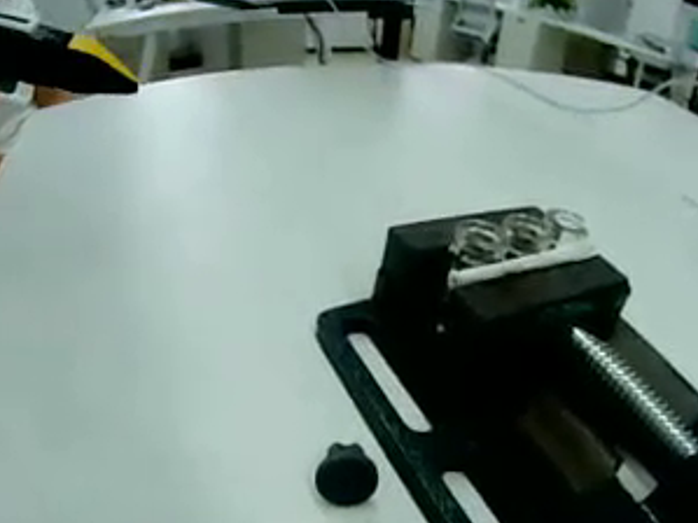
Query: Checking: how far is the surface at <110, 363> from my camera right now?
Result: Around 178mm.
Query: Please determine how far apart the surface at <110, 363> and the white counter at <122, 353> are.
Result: Around 7mm.
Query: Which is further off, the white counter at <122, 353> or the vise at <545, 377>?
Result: The white counter.
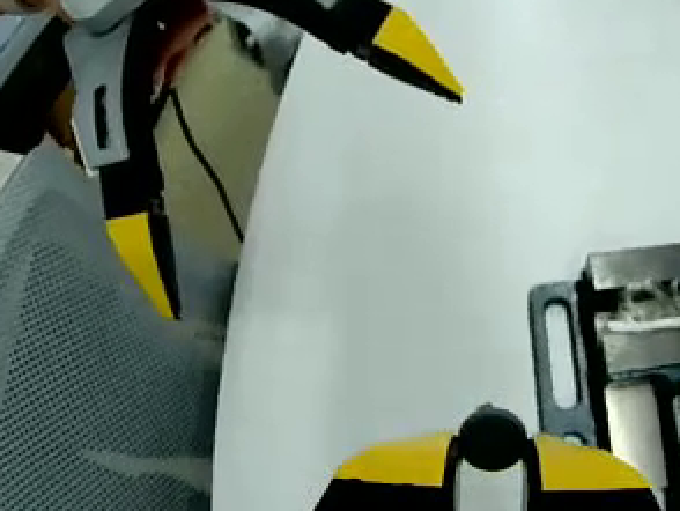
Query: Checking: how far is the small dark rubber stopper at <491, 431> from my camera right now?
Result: Around 121mm.
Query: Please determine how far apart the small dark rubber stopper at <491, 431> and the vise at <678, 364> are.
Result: Around 112mm.
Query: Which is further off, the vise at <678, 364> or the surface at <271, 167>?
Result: The surface at <271, 167>.
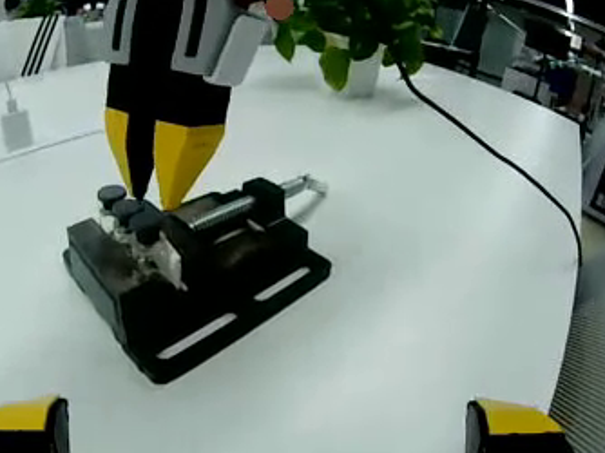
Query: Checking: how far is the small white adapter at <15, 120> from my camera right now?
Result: Around 367mm.
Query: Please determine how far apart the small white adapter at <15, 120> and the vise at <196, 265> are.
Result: Around 371mm.
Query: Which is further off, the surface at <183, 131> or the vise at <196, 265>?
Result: The vise at <196, 265>.
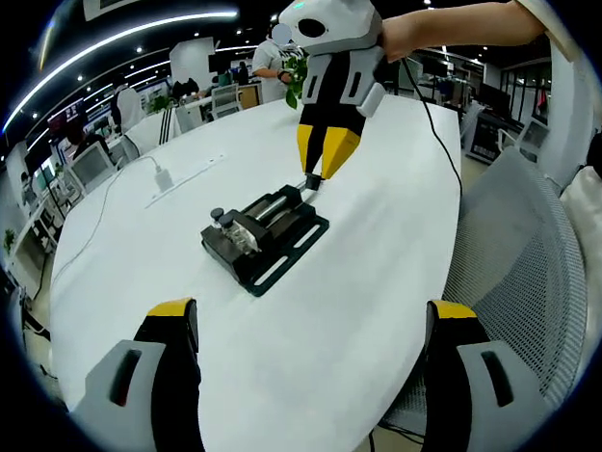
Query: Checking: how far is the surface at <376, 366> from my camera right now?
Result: Around 155mm.
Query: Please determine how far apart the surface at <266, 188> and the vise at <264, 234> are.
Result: Around 180mm.
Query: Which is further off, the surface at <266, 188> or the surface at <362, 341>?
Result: The surface at <266, 188>.
